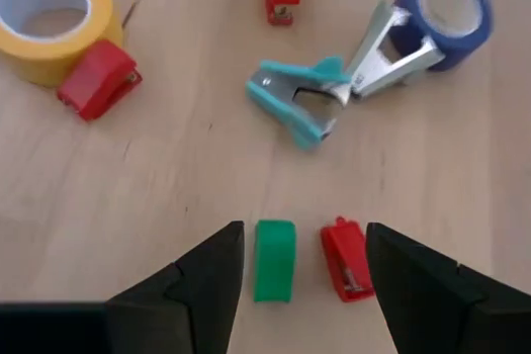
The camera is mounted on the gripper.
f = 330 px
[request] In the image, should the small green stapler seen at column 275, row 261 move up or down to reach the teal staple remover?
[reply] up
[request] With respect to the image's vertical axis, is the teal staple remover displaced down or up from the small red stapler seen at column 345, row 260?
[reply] up
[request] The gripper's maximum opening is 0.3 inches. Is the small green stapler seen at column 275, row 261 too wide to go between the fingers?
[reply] yep
